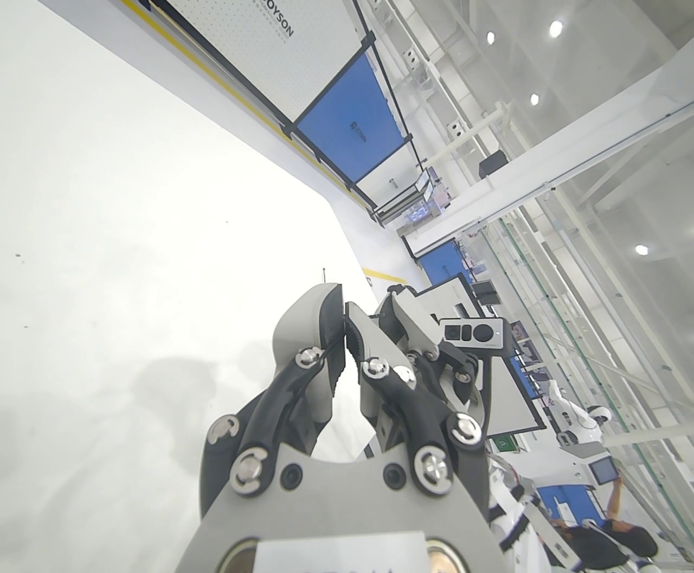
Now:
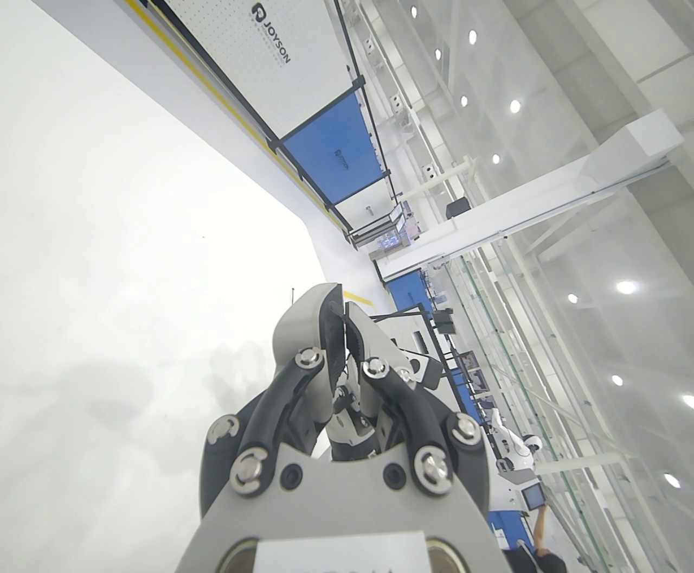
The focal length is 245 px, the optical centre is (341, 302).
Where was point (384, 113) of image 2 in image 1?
[398, 73]
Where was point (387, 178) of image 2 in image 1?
[409, 143]
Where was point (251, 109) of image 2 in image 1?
[261, 95]
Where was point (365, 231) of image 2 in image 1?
[391, 207]
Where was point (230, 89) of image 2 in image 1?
[238, 78]
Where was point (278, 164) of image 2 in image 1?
[295, 149]
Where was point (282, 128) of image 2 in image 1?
[294, 110]
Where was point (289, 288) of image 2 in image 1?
[320, 269]
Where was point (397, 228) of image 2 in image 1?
[424, 198]
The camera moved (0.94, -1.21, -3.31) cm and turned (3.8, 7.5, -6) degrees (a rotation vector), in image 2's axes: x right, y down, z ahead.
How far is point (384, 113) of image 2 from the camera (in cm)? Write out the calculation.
In image 1: (398, 73)
Lens distortion: small
Without the rotation = (398, 73) rotated by (-3.8, -7.5, 6) degrees = (384, 112)
Shift in y = 112 - 113 = -1 px, too small to triangulate
Depth ~ 432.2 cm
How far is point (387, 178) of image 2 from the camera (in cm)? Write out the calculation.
In image 1: (409, 143)
Lens distortion: small
Without the rotation = (409, 143) rotated by (-3.8, -7.5, 6) degrees = (388, 175)
Shift in y = 175 - 178 = -3 px, too small to triangulate
Depth ~ 304.0 cm
